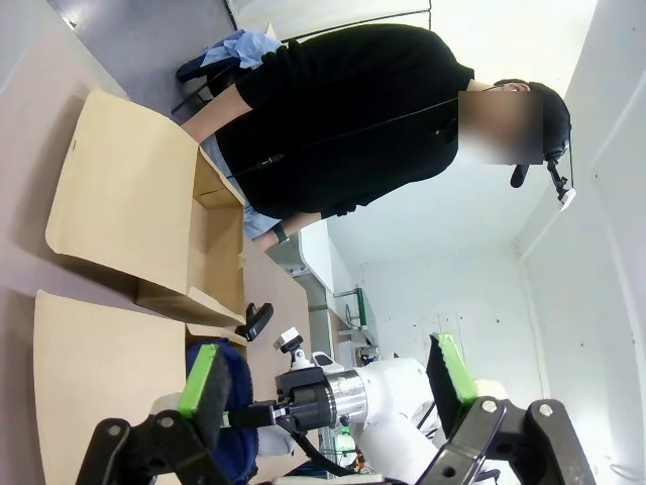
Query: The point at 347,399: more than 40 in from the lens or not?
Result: No
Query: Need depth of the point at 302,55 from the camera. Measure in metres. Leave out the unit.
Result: 0.668
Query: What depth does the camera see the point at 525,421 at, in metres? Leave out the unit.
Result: 0.084
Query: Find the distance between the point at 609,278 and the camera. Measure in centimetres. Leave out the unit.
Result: 217.3
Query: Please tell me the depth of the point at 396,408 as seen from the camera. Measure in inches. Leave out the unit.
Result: 20.3
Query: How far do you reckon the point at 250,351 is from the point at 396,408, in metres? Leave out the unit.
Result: 0.375
